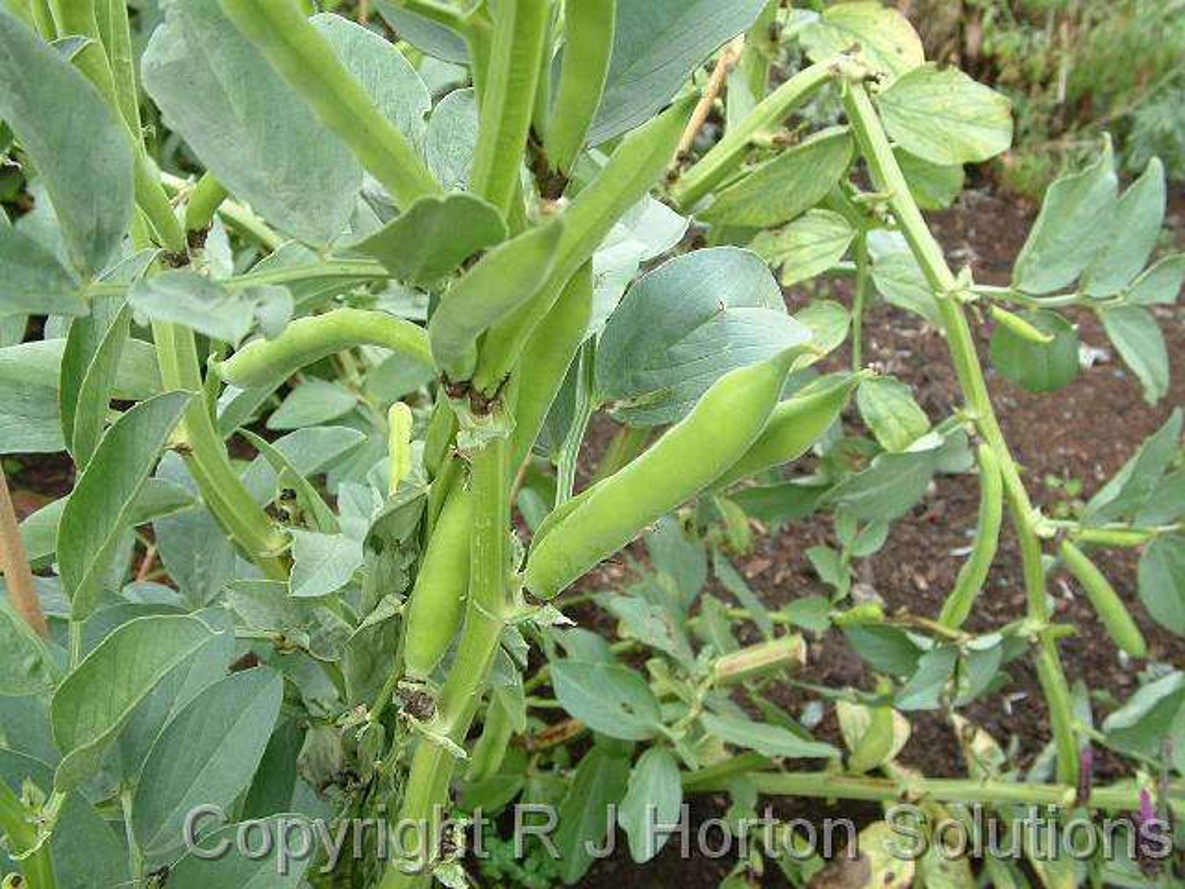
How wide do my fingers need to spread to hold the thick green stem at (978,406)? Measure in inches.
0.5
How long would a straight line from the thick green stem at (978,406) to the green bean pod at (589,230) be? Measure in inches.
22.8
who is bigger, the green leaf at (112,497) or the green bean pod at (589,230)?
green bean pod
